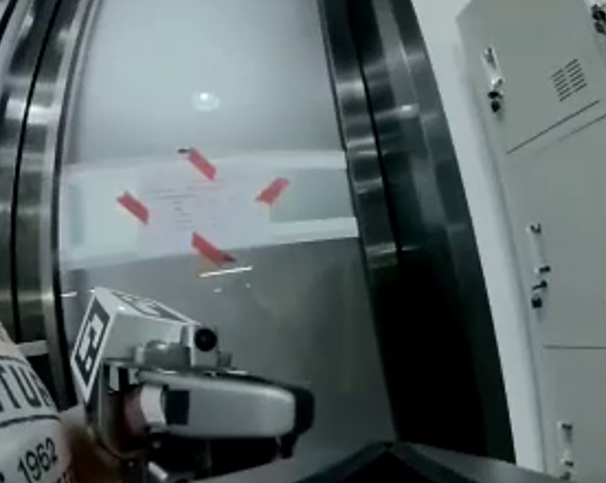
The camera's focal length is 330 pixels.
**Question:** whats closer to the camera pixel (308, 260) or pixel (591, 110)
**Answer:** pixel (591, 110)

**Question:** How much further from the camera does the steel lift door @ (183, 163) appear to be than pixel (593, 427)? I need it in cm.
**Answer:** 38.4 centimetres

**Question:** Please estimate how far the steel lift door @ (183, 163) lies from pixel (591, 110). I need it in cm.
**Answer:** 86.6 centimetres

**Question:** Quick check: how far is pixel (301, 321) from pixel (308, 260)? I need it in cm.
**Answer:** 14.6 centimetres

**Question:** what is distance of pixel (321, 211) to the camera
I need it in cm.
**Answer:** 84.0 centimetres

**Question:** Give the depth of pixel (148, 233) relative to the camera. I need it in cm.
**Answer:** 75.1 centimetres

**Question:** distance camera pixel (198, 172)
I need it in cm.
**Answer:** 80.8 centimetres

